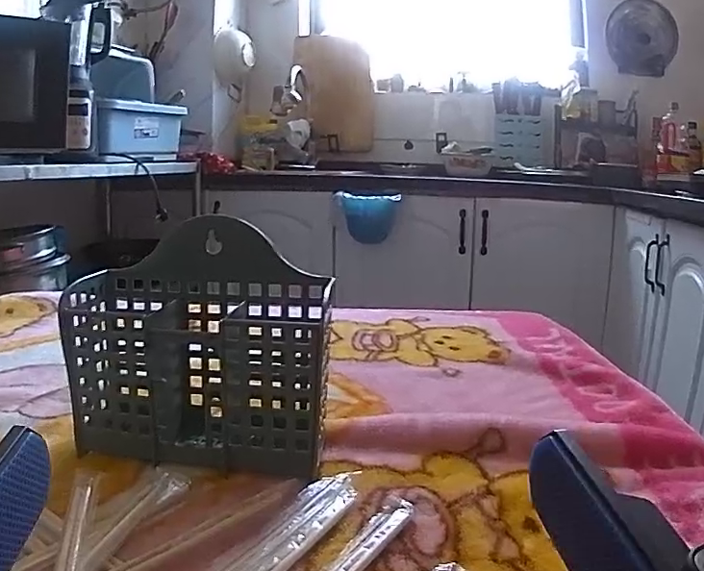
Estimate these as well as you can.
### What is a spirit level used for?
A spirit level is used to check whether a surface is perfectly horizontal or vertical.

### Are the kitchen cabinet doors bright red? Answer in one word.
No

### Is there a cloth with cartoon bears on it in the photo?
Yes, a colorful cloth with yellow cartoon bears covers the table.

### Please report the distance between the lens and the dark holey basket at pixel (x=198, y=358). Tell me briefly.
It's roughly 36.9 centimeters from the lens.

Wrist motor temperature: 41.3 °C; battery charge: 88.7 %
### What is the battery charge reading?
The battery charge is 88.7 %.

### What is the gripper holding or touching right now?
The gripper isn't holding anything; its two jaws are open and apart.

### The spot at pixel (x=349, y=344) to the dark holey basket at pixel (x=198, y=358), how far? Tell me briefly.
31.4 centimeters or so.

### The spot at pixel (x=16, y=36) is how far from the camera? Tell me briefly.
The depth is 88.7 centimeters.

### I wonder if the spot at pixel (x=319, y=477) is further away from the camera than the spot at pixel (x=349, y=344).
No

